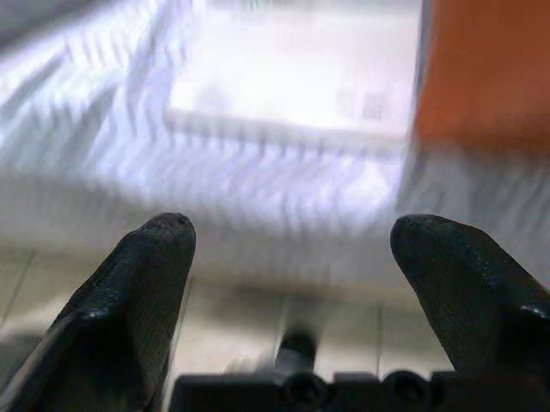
In this image, the depth of point <143, 186> is roughly 0.272 metres.
The distance between the lens and point <290, 142> is 0.260 metres.
Measured from the camera, the closer of point <165, 178> and point <204, 358> is point <165, 178>.
Measured from the camera, the farther of point <135, 144> and point <481, 293> is point <135, 144>.
distance from point <165, 178> to point <135, 144> is roughly 0.037 metres
